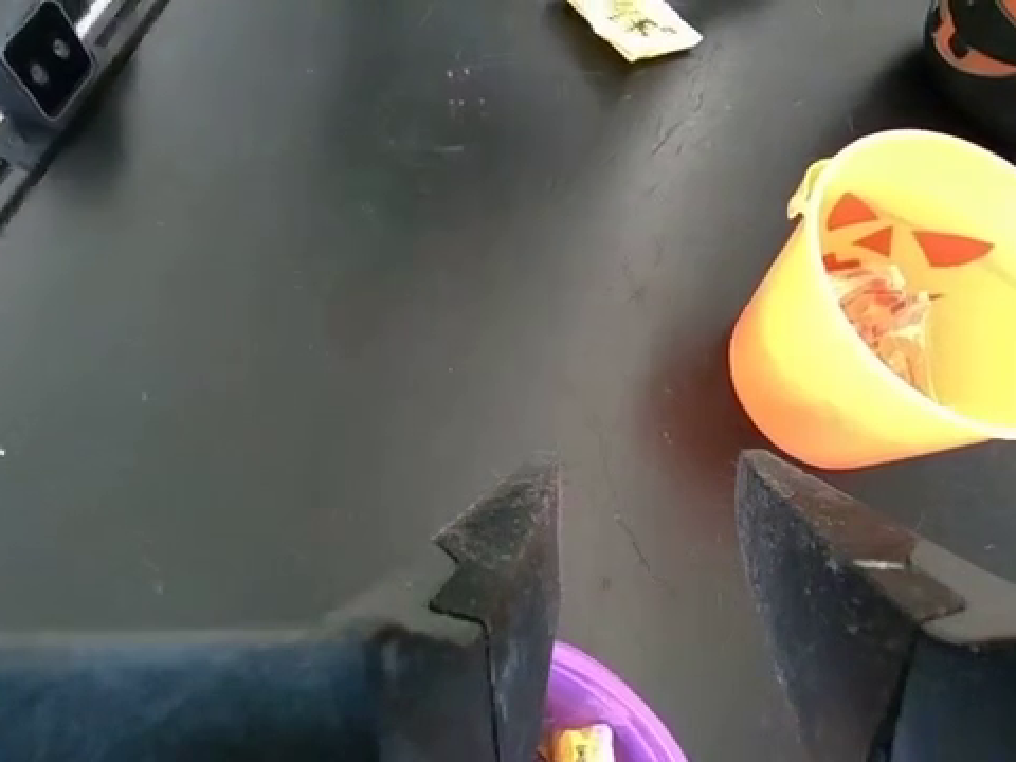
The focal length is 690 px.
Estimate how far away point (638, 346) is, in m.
0.36
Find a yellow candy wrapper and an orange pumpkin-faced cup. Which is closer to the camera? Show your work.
Yellow candy wrapper: pixel (646, 34), depth ≈ 44.9 cm
Orange pumpkin-faced cup: pixel (917, 204), depth ≈ 33.7 cm
Compare the depths: 33.7 < 44.9
Closer: orange pumpkin-faced cup
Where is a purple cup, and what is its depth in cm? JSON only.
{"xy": [589, 699], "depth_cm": 20.3}
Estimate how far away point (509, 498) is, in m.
0.09
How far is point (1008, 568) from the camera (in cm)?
36.7
